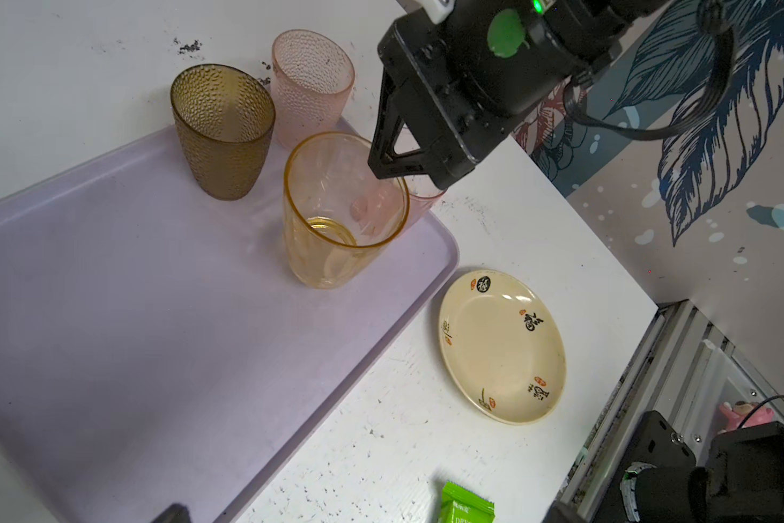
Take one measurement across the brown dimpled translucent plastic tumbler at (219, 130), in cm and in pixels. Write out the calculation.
Actual size ~ 7.5 cm
Opposite edges: (181, 143), (275, 113)
Size in pixels = sqrt((275 - 181)**2 + (143 - 113)**2) = 99 px
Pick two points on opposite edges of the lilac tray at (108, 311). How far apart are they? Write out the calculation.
Actual size ~ 27.2 cm
Opposite edges: (77, 167), (306, 437)
Size in pixels = sqrt((306 - 77)**2 + (437 - 167)**2) = 354 px
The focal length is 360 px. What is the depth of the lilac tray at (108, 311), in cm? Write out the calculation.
Depth = focal length * actual size / size in pixels = 360 * 27.2 / 354 = 27.7 cm
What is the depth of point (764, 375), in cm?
51.5
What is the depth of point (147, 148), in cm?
32.2
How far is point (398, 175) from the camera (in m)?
0.243
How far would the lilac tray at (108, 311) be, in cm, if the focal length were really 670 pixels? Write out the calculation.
Depth = focal length * actual size / size in pixels = 670 * 27.2 / 354 = 51.5 cm
